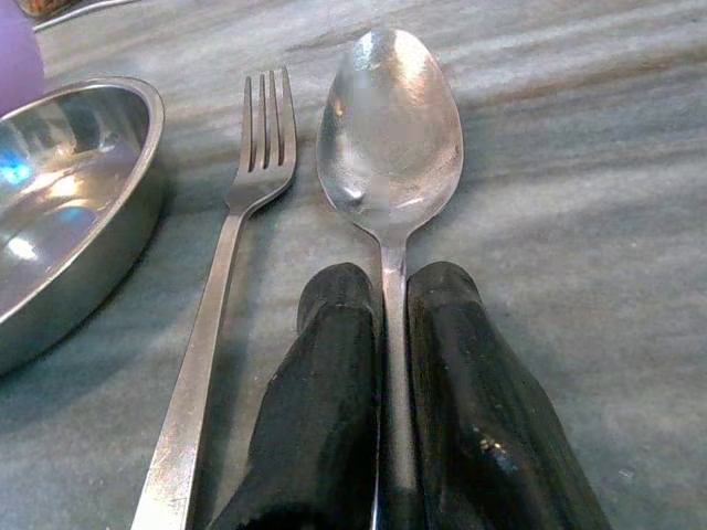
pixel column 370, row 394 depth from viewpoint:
64 millimeters.
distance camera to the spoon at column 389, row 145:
125 millimeters.
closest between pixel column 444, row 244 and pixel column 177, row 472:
Pixel column 177, row 472.
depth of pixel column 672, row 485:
66 millimeters.
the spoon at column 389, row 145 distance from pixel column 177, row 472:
94 millimeters.
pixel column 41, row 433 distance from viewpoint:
106 millimeters.
